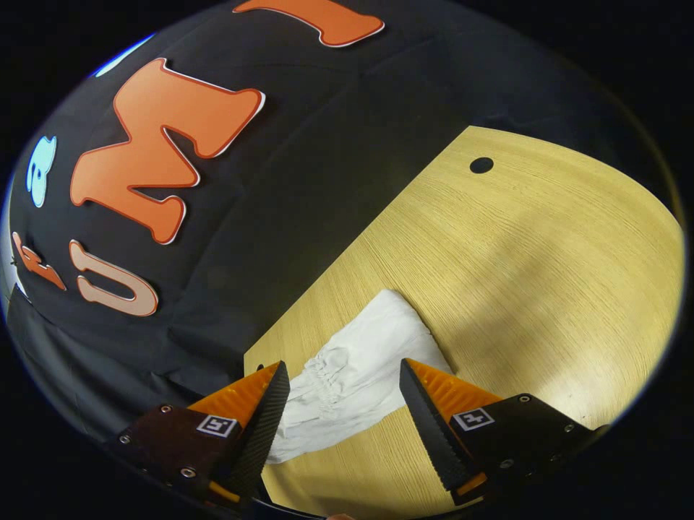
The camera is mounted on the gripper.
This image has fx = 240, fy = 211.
I'd like to know the distance between the spot at column 513, row 308 and the spot at column 504, row 309. [inches]
0.5 inches
Which is the more distant of the trousers seen at column 353, row 365 and the spot at column 499, row 279?
Options: the trousers seen at column 353, row 365 | the spot at column 499, row 279
the trousers seen at column 353, row 365
Distance of the trousers seen at column 353, row 365 relative to the spot at column 457, row 205?
Options: 14.3 inches | 4.5 inches | 8.0 inches
14.3 inches
Give an estimate of the distance between the spot at column 476, row 232 and the spot at column 392, row 268.
Options: 6.8 inches | 14.9 inches
6.8 inches
dist the spot at column 499, row 279 to the spot at column 303, row 323?
Options: 10.2 inches | 53.8 inches | 30.9 inches | 17.8 inches
17.8 inches
Of the spot at column 303, row 323 and the spot at column 457, row 205, which lies nearer to the camera?
Options: the spot at column 457, row 205 | the spot at column 303, row 323
the spot at column 457, row 205
